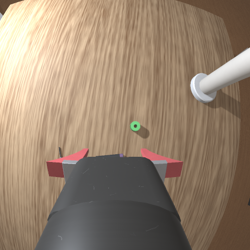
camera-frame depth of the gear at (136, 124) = 364 mm
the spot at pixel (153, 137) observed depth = 378 mm
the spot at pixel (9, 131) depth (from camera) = 351 mm
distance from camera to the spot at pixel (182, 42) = 410 mm
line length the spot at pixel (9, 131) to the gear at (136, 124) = 385 mm
